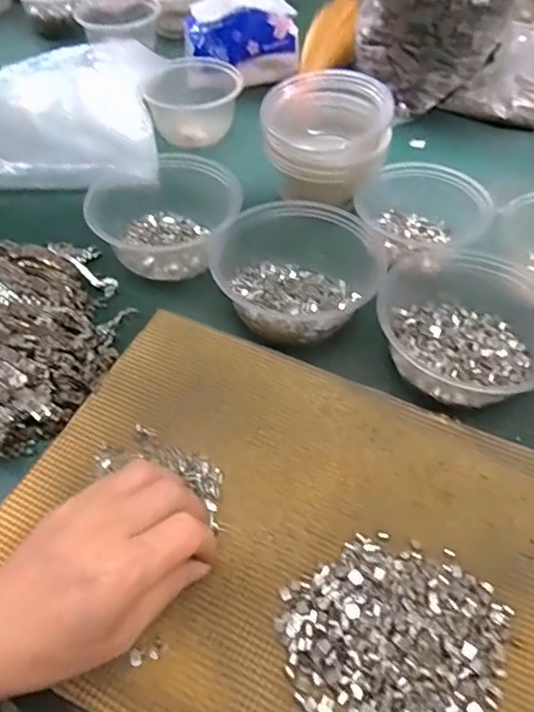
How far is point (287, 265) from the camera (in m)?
0.426
